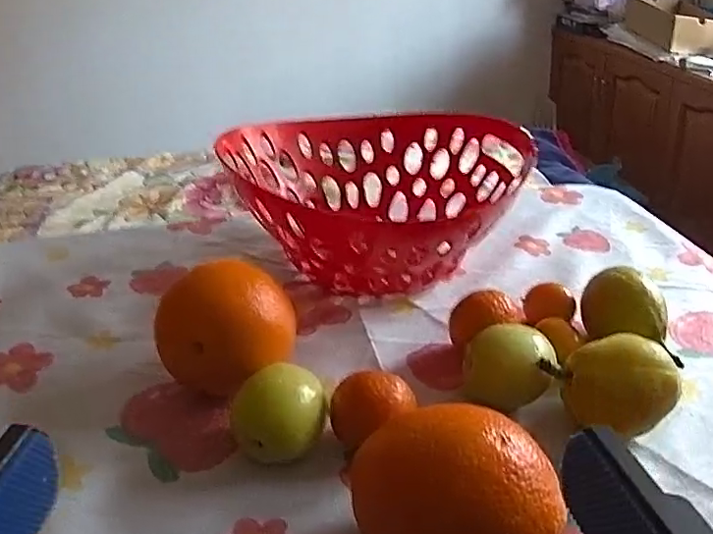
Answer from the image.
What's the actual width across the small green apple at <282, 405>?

Probably around 1.9 inches.

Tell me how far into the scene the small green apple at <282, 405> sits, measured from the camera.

It's 11.4 inches away.

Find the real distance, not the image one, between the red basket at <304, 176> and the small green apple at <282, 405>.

Best guess: 11.5 inches.

